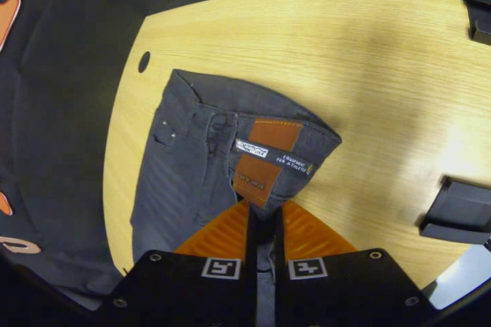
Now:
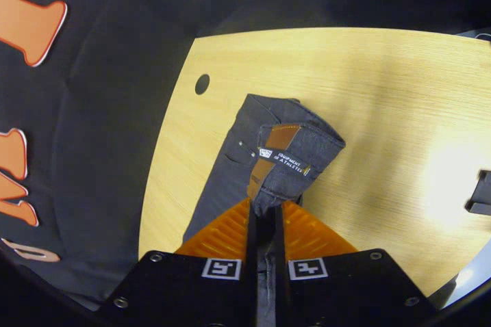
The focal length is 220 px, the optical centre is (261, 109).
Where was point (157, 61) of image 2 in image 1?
[106, 43]
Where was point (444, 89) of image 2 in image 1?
[392, 56]
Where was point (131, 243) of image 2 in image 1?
[99, 230]
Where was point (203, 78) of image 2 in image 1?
[145, 55]
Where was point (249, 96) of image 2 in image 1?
[174, 71]
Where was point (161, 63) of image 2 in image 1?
[109, 45]
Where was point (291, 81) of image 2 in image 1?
[215, 53]
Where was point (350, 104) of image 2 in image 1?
[269, 76]
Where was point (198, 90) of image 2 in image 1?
[140, 69]
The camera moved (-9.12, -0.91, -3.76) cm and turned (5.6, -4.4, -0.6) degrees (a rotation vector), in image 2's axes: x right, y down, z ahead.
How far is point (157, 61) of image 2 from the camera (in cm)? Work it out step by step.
Match in image 1: (106, 43)
Lens distortion: too large to triangulate
Depth ≈ 53.6 cm
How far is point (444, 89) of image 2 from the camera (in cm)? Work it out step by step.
Match in image 1: (392, 56)
Lens distortion: too large to triangulate
Depth ≈ 19.8 cm
